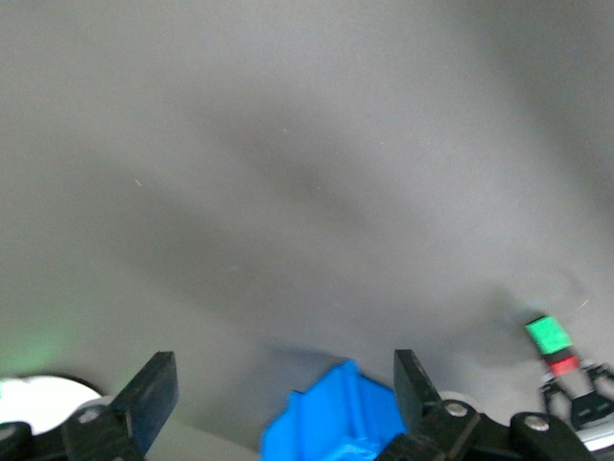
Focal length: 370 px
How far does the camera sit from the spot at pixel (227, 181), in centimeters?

Close to 43.6 centimeters.

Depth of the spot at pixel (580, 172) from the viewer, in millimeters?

Looks like 446 millimeters.

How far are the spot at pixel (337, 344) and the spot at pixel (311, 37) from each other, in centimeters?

Around 42.9 centimeters.

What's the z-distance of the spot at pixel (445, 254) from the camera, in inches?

Roughly 19.8 inches.

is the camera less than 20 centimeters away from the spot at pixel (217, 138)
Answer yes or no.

No.

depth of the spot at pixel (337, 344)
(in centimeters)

Approximately 58.4 centimeters.

